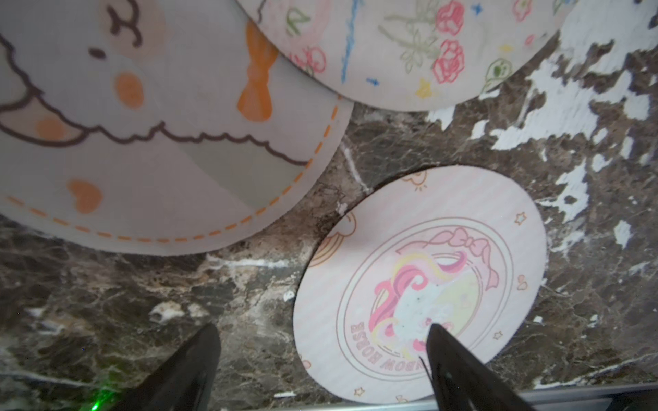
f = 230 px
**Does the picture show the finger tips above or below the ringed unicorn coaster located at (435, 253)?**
below

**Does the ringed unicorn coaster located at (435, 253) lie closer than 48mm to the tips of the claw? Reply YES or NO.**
NO

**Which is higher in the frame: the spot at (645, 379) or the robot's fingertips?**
the robot's fingertips

